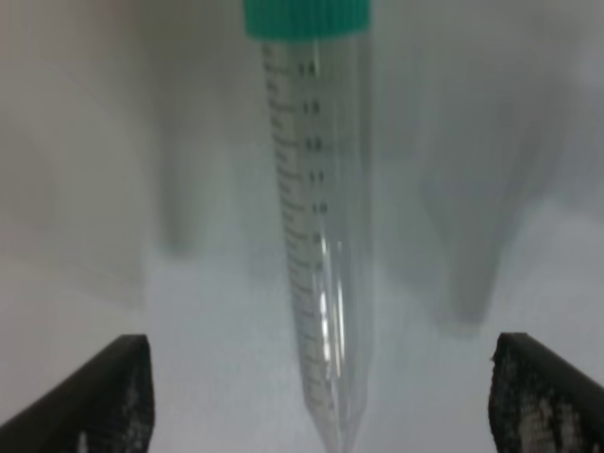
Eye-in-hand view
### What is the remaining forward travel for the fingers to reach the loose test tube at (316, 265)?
18mm.

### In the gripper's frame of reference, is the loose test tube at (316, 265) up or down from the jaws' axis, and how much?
Up 16mm.

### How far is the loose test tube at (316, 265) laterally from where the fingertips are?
Right 1mm.

